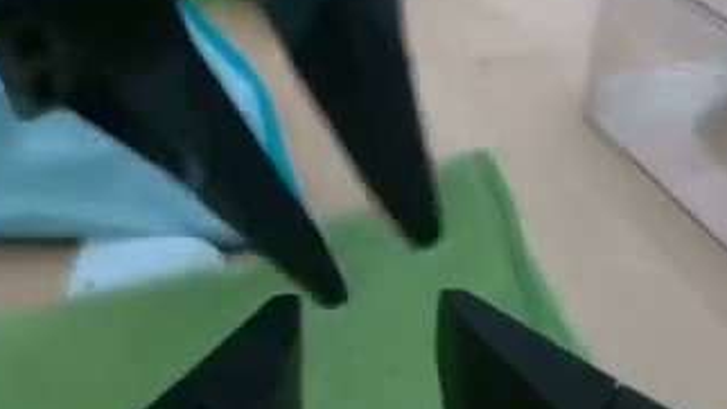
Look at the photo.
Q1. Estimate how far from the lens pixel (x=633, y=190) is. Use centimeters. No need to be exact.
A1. Roughly 28 centimetres.

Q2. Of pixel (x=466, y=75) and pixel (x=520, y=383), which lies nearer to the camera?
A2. Pixel (x=520, y=383).

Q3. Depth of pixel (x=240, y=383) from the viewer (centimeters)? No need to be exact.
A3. Roughly 7 centimetres.

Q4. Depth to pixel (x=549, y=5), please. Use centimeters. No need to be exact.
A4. Roughly 38 centimetres.

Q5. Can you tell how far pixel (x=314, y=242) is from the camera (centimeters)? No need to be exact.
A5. Roughly 14 centimetres.

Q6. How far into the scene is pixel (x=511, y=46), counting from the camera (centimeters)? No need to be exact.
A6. Roughly 35 centimetres.

